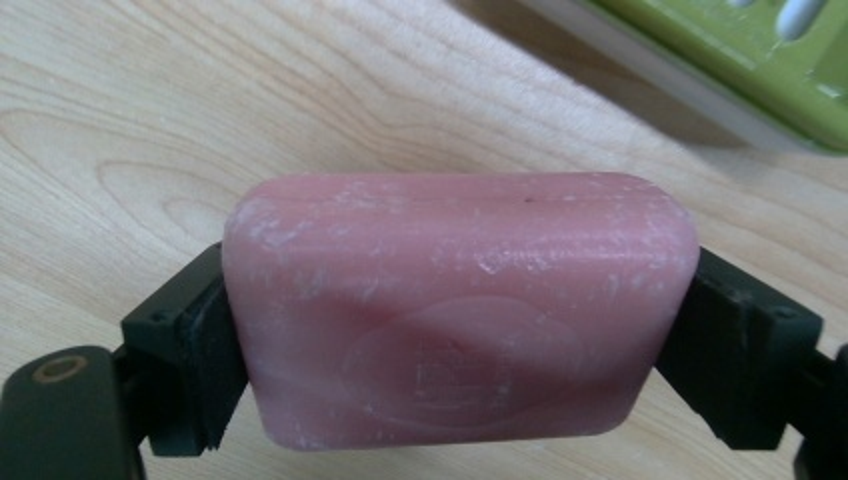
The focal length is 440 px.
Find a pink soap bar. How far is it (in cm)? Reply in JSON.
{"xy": [455, 303], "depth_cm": 6.4}
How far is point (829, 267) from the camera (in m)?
0.14
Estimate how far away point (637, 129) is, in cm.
13.0
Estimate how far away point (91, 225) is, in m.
0.13
